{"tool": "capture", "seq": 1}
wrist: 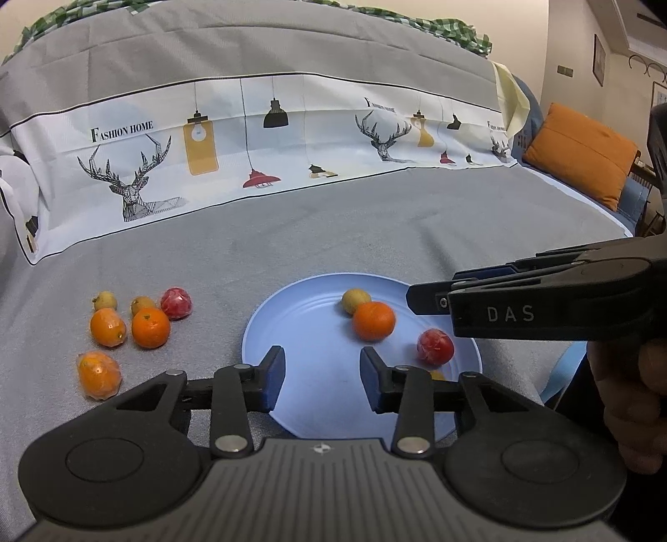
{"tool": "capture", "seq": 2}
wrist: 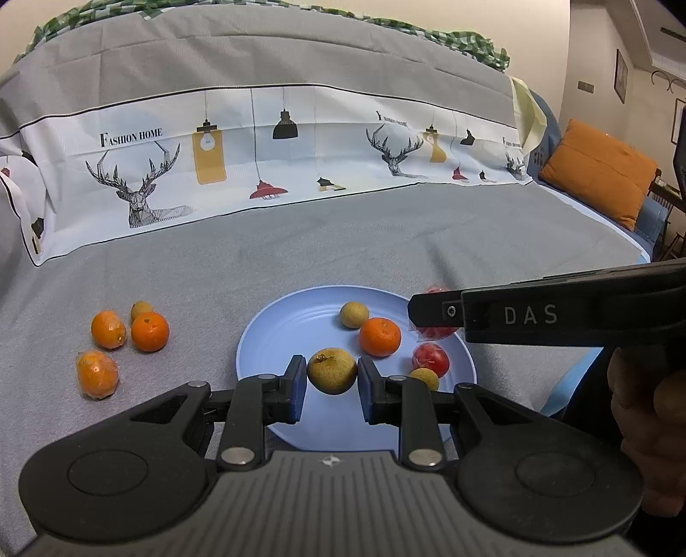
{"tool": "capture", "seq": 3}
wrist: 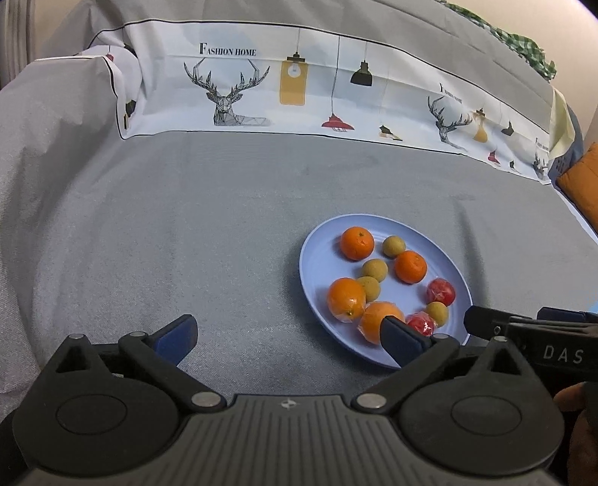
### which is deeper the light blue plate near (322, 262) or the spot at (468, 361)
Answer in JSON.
{"value": "light blue plate near (322, 262)"}

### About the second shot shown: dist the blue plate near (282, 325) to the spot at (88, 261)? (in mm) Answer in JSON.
{"value_mm": 323}

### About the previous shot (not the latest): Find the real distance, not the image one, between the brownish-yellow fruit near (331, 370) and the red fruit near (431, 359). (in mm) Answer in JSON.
{"value_mm": 145}

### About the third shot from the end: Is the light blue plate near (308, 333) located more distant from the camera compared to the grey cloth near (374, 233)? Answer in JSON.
{"value": false}

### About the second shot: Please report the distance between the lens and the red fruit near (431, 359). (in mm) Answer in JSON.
{"value_mm": 255}

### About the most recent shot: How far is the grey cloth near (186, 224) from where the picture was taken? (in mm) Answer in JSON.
{"value_mm": 302}

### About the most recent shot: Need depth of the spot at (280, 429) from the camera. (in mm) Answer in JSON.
{"value_mm": 50}

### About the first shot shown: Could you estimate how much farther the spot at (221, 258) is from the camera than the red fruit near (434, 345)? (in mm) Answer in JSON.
{"value_mm": 132}

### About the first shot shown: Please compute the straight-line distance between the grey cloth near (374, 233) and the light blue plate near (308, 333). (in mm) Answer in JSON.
{"value_mm": 227}

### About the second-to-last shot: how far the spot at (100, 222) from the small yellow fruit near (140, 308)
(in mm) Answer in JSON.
{"value_mm": 321}

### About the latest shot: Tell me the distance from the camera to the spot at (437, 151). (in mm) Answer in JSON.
{"value_mm": 653}

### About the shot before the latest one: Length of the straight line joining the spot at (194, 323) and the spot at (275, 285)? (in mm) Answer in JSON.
{"value_mm": 108}

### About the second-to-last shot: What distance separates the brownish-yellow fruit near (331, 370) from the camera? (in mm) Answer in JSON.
{"value_mm": 138}

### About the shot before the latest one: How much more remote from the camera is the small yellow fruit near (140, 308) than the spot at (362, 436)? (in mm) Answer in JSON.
{"value_mm": 60}

